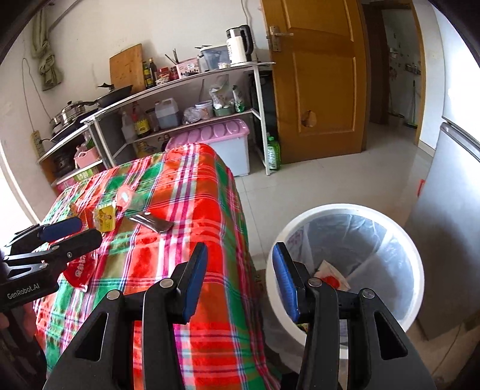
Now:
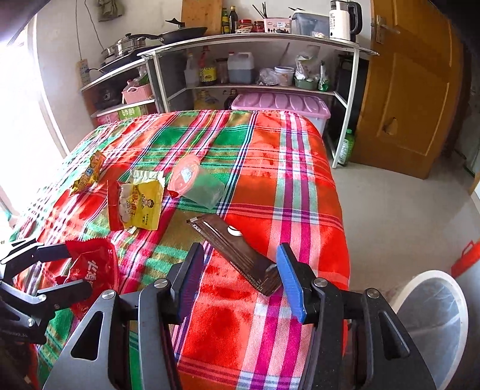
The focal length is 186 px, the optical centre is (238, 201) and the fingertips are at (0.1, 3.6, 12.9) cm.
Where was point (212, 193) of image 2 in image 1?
[141, 204]
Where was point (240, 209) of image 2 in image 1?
[153, 206]
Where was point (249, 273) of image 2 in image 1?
[155, 227]
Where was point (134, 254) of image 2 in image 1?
[104, 243]
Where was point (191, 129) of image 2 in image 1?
[128, 175]
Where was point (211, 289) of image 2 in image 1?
[140, 241]
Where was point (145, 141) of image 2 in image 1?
[101, 190]
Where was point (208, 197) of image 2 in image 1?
[137, 205]
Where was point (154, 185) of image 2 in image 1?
[110, 208]
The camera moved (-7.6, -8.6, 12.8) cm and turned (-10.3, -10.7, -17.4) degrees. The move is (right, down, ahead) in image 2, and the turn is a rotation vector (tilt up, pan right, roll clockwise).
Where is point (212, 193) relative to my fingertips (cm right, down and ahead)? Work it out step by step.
Same point in image 1: (141, 204)
Lens distortion: too large to triangulate
Estimated depth ≈ 17.6 cm
Right of the camera = (x − centre x) × depth ÷ focal length = (212 − 238) × 17.6 ÷ 186 = -2.5 cm
Down from the camera = (y − centre y) × depth ÷ focal length = (193 − 201) × 17.6 ÷ 186 = -0.8 cm
From the fingertips = (right, down, depth) − fingertips = (-2.5, -0.8, 17.6) − (0.1, 3.6, 12.9) = (-2.6, -4.4, 4.7) cm
Between the fingers? no
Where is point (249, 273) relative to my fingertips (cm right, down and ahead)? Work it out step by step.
Same point in image 1: (155, 227)
Lens distortion: small
Without the rotation = (155, 227) rotated by (10.3, 10.7, 17.4) degrees = (195, 174)
Shift in y = 174 − 273 = -99 px
Pixels from centre = 174 − 201 = -27 px
Depth = (focal length × move down − pixels from centre × move ahead) ÷ shift = (186 × (-8.6) − (-27) × 12.8) ÷ (-99) = (-1599.6 − (-345.6)) ÷ (-99) = -1254 ÷ (-99) = 12.7 cm
Right of the camera ≈ 0.8 cm
Down from the camera ≈ 5.1 cm
From the fingertips = (right, down, depth) − fingertips = (0.8, 5.1, 12.7) − (0.1, 3.6, 12.9) = (0.7, 1.5, -0.2) cm
Between the fingers? maybe
